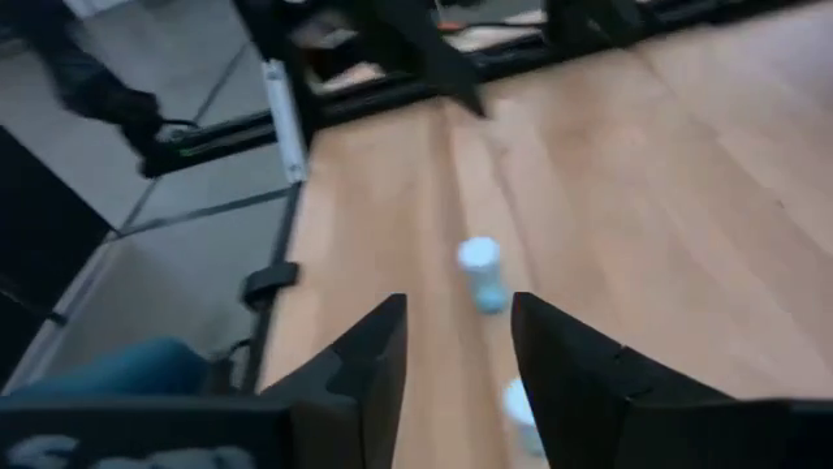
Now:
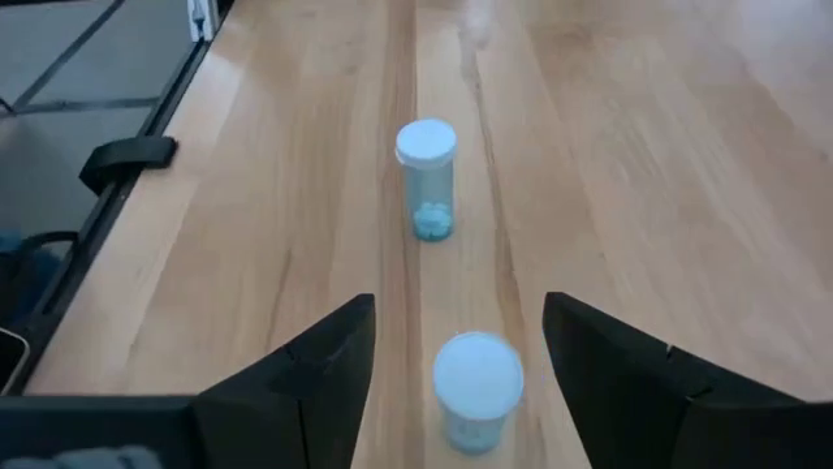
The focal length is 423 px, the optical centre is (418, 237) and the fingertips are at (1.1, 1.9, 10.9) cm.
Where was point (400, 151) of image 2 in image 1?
[461, 263]
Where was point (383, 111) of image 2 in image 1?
[439, 220]
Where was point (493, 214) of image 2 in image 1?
[532, 287]
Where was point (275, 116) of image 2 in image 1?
[363, 234]
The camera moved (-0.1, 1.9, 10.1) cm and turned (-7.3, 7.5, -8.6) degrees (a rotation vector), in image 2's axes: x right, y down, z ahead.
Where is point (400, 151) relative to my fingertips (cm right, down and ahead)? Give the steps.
Same point in image 1: (461, 263)
Lens distortion: small
Corrected for the turn = (461, 263) rotated by (7.3, -7.5, 8.6) degrees = (405, 211)
Parallax in y = 211 − 151 = 60 px
Pixels from centre = 211 − 237 = -26 px
Depth = (focal length × move down − pixels from centre × move ahead) ÷ parallax = (423 × 1.9 − (-26) × 10.1) ÷ 60 = (803.7 − (-262.6)) ÷ 60 = 1066.3 ÷ 60 = 17.8 cm
Right of the camera = (x − centre x) × depth ÷ focal length = (400 − 418) × 17.8 ÷ 423 = -0.8 cm
Down from the camera = (y − centre y) × depth ÷ focal length = (151 − 237) × 17.8 ÷ 423 = -3.6 cm
Offset = (right, down, depth) − fingertips = (-0.8, -3.6, 17.8) − (1.1, 1.9, 10.9) = (-1.9, -5.5, 6.9) cm
Would closing now pinch that exact spot? no
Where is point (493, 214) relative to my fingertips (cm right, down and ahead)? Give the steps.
Same point in image 1: (532, 287)
Lens distortion: small
Corrected for the turn = (532, 287) rotated by (7.3, -7.5, 8.6) degrees = (469, 244)
Parallax in y = 244 − 214 = 30 px
Pixels from centre = 244 − 237 = 7 px
Depth = (focal length × move down − pixels from centre × move ahead) ÷ parallax = (423 × 1.9 − 7 × 10.1) ÷ 30 = (803.7 − 70.7) ÷ 30 = 733 ÷ 30 = 24.4 cm
Right of the camera = (x − centre x) × depth ÷ focal length = (493 − 418) × 24.4 ÷ 423 = 4.3 cm
Down from the camera = (y − centre y) × depth ÷ focal length = (214 − 237) × 24.4 ÷ 423 = -1.3 cm
Offset = (right, down, depth) − fingertips = (4.3, -1.3, 24.4) − (1.1, 1.9, 10.9) = (3.2, -3.2, 13.5) cm
Would closing now pinch that exact spot? no
